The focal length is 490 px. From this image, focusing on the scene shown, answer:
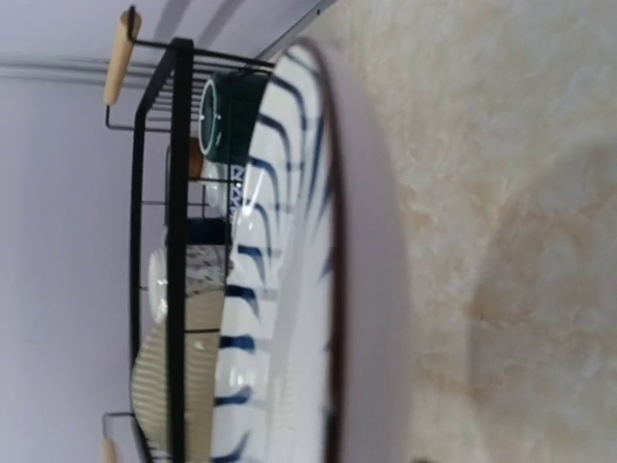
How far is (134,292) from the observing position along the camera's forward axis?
0.629m

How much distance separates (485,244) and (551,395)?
0.308 ft

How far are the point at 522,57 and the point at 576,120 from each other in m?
0.054

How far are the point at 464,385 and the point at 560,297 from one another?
0.091 metres

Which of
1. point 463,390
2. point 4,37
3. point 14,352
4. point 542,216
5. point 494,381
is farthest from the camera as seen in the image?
point 14,352

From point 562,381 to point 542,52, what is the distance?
6.80 inches

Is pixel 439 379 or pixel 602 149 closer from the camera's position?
pixel 602 149

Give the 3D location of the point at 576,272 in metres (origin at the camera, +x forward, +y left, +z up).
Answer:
(0.223, -0.134, -0.020)

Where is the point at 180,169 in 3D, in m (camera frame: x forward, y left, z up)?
(0.354, 0.090, 0.046)

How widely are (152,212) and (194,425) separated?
38.2 cm

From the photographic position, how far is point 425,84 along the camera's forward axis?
13.08 inches

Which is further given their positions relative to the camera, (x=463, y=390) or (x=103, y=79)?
(x=103, y=79)

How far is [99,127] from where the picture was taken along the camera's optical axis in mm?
707

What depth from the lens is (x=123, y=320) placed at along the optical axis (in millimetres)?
714

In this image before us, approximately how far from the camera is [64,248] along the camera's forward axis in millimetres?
682

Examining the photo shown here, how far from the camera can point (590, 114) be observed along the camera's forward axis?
21.5cm

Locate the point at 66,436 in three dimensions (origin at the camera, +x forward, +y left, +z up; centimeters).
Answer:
(66.9, 36.0, -30.9)

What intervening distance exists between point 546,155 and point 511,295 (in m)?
0.079

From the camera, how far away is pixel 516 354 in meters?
0.255

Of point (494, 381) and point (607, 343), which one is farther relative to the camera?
point (494, 381)

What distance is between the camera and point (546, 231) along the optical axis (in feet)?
0.788

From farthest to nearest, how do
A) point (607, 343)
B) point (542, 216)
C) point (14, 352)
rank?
point (14, 352) > point (542, 216) > point (607, 343)

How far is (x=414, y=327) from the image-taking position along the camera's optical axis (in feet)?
1.114
